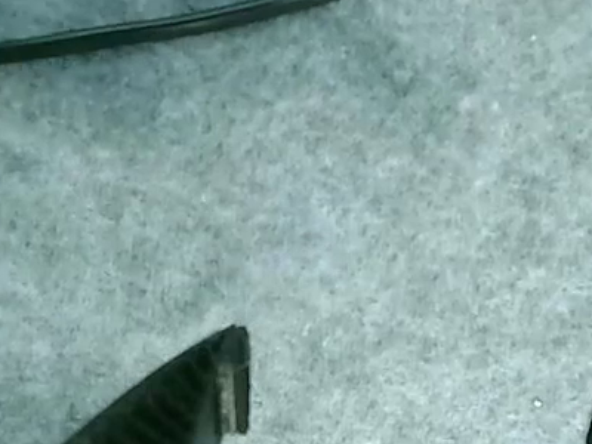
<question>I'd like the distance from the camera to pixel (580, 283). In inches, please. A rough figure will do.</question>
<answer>approx. 7 in</answer>
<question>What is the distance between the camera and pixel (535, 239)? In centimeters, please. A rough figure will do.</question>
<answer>approx. 18 cm</answer>
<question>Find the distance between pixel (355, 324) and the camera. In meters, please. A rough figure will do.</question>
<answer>approx. 0.18 m</answer>
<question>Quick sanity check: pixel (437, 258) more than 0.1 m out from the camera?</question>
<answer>yes</answer>
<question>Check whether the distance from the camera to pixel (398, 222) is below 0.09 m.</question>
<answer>no</answer>
